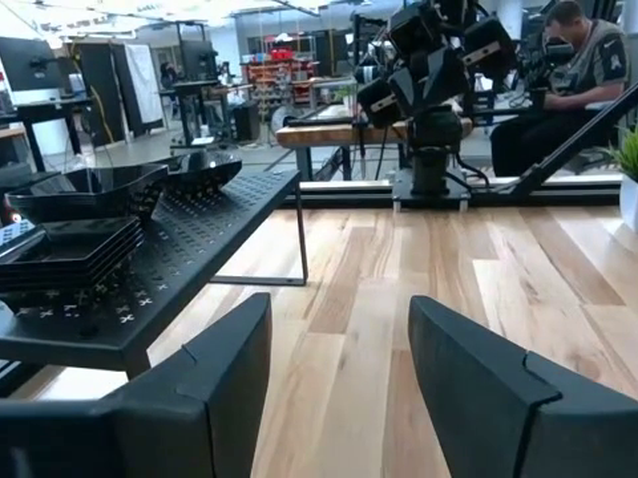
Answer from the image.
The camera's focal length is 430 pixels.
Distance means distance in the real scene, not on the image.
The segment joining point 169,117 and point 282,68 has a length of 1.033 metres.
Point 301,284 appears at a camera distance of 0.467 metres.
In terms of distance to the camera, between point 193,454 and point 500,218 the larger belongs to point 500,218.
Seen from the camera, point 173,379 lies at a depth of 0.062 metres.
Point 282,68 lies at roughly 3.629 metres from the camera.
Point 427,202 lies at roughly 0.661 metres from the camera.
